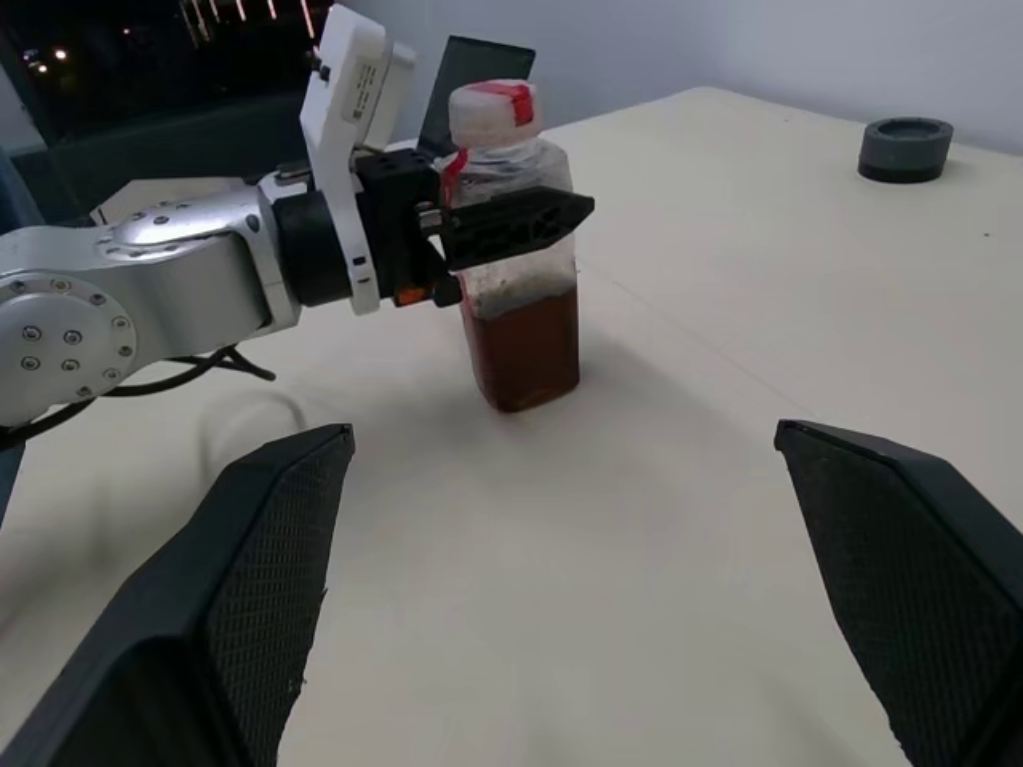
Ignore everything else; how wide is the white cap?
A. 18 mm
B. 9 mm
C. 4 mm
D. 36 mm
D. 36 mm
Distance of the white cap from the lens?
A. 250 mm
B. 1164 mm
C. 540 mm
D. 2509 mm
A. 250 mm
